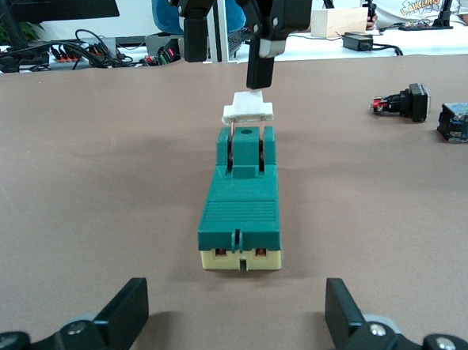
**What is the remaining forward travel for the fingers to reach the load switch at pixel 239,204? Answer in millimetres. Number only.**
17

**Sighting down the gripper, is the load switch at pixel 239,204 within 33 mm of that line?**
No.

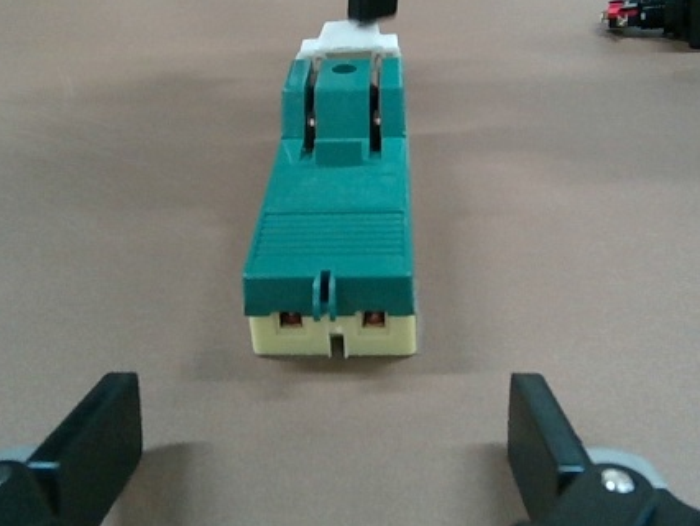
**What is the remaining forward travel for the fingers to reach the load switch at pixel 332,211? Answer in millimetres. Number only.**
21

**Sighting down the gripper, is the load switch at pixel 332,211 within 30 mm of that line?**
No.

